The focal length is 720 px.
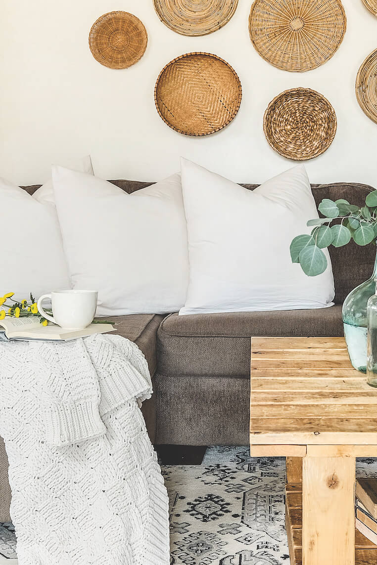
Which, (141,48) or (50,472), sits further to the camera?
(141,48)

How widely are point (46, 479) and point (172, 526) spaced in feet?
1.36

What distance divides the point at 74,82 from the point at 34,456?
81.4 inches

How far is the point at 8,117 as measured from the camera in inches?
132

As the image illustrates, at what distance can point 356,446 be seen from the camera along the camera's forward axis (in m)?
1.13

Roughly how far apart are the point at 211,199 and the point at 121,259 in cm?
38

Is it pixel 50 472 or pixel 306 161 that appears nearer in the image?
pixel 50 472

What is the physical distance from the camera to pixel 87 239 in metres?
2.59

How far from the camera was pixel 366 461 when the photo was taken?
2.40 m

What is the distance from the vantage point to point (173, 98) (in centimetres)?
322

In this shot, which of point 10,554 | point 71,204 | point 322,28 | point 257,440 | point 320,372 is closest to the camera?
point 257,440

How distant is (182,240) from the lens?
2682 millimetres

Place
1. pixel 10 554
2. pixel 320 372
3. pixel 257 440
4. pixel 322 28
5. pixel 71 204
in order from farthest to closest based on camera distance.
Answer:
1. pixel 322 28
2. pixel 71 204
3. pixel 10 554
4. pixel 320 372
5. pixel 257 440

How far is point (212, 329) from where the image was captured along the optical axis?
230 cm

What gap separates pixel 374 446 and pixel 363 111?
91.1 inches

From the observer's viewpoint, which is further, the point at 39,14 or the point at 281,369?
the point at 39,14

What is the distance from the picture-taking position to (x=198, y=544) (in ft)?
5.94

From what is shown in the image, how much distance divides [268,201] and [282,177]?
0.18 metres

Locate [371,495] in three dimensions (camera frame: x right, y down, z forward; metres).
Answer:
(0.38, 0.44, 1.47)

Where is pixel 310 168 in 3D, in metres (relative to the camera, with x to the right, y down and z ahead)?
(0.55, -0.51, 3.21)

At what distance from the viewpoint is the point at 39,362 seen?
175 centimetres

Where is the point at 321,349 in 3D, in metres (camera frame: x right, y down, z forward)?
(0.33, 0.17, 1.79)

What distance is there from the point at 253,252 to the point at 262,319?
284mm
